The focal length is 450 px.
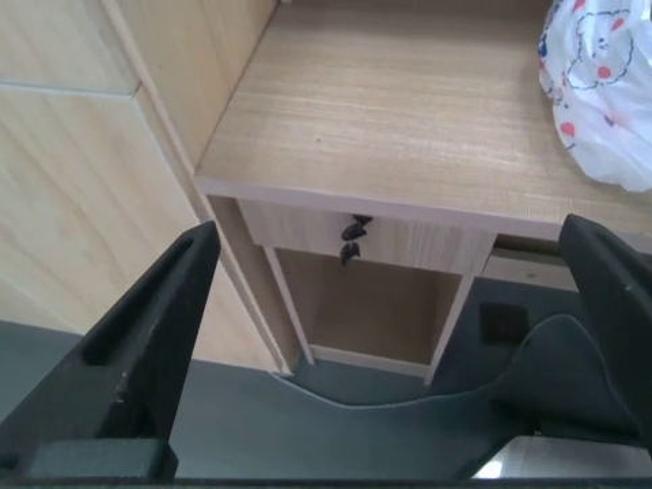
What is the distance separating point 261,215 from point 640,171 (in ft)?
1.19

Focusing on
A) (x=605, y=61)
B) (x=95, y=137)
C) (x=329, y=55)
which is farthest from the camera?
(x=329, y=55)

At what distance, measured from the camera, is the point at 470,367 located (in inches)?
38.59

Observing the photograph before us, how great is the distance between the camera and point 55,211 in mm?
515

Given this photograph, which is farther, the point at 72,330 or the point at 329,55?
the point at 72,330

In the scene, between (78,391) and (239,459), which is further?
(239,459)

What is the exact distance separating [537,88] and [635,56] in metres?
0.14

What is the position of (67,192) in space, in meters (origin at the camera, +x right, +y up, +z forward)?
(-0.273, 0.055, 0.477)

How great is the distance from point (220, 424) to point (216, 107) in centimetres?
73.9

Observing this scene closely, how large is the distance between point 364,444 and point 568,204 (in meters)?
0.71

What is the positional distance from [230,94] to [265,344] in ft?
1.52

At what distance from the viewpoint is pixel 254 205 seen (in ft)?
1.56

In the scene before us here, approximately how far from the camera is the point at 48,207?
1.679 ft

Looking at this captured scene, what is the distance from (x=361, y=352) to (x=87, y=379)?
860mm

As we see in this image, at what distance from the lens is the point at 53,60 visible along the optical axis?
13.00 inches

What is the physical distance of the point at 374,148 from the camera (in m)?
0.44

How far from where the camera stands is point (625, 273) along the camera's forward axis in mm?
98

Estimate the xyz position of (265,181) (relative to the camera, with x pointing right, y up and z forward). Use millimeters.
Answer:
(-58, 61, 430)

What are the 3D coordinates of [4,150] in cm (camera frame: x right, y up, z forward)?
(-30.6, 9.0, 43.4)

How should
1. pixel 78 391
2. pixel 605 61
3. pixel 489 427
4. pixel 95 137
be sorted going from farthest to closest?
pixel 489 427, pixel 95 137, pixel 605 61, pixel 78 391

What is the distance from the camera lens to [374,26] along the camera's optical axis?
1.785 feet

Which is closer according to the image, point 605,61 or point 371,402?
point 605,61

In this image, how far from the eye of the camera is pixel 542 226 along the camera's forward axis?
0.39m
